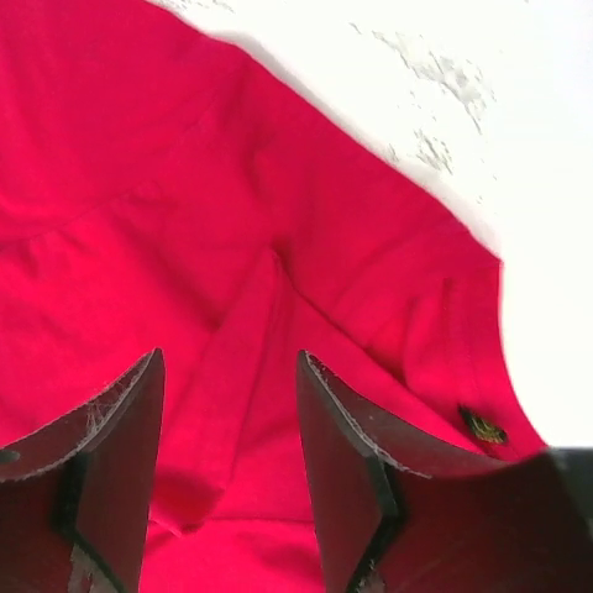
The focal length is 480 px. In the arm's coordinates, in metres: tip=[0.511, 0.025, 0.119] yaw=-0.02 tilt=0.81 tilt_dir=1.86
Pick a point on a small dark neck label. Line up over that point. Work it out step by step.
Small dark neck label: at (484, 429)
Where the gripper would land: (290, 318)
Gap right in the image ≈ 0.090 m
Gap up in the image ≈ -0.046 m
Image right, in the arm's axes = (cos(yaw), sin(yaw)) = (cos(-0.02), sin(-0.02)) = (1.000, -0.020)
Image up, in the arm's axes = (-sin(yaw), cos(yaw)) = (0.020, 1.000)
Move = gap right × image right + gap up × image up = 0.090 × (1.000, -0.020) + (-0.046) × (0.020, 1.000) = (0.089, -0.048) m
Goal = tip + move = (0.511, 0.025) + (0.089, -0.048) = (0.600, -0.023) m
Length of the move = √(0.089² + (-0.048)²) = 0.101 m
Lined up already (within 0.02 m)? 0.101 ≥ 0.02, so no
